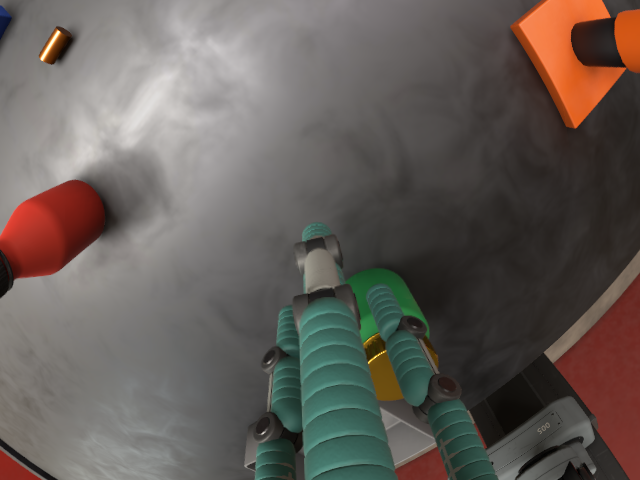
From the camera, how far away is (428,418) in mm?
110

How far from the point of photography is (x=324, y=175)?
242 mm

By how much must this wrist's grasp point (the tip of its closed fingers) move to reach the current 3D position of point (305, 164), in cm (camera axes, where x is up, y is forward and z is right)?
(8.6, 6.4, -1.7)

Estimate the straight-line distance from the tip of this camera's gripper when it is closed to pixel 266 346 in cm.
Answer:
16.0

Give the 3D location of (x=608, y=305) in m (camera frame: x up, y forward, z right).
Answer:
(-0.431, 1.516, 1.900)

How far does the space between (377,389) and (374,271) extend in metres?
0.10

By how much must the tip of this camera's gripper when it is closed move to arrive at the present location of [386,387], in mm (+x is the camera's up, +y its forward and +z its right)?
(-71, 30, 39)

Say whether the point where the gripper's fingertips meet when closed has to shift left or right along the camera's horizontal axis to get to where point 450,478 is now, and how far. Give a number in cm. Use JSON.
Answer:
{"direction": "right", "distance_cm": 3.8}

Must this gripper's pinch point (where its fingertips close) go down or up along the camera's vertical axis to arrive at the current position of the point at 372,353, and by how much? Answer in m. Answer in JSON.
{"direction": "down", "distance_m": 0.042}

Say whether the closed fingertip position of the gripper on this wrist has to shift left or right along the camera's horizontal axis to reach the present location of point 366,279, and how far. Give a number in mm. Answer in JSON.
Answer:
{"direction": "right", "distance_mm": 31}

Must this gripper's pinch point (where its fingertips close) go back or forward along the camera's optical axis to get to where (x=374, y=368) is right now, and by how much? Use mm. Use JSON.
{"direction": "forward", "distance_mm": 21}

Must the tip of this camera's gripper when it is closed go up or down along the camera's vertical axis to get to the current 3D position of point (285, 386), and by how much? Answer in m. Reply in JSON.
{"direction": "down", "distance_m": 0.034}

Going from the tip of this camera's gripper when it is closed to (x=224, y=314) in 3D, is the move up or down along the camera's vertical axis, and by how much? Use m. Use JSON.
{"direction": "down", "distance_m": 0.038}

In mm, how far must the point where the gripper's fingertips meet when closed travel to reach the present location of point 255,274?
115

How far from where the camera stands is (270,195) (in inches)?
9.64

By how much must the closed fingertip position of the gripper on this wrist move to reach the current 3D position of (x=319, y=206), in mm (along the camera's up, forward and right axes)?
(56, 78, -7)

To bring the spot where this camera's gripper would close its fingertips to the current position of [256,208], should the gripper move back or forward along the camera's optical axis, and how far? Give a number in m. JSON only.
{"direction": "forward", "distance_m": 0.075}

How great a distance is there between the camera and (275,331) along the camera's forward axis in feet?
0.97

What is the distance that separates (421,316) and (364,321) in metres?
0.04

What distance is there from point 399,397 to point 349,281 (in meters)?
0.10
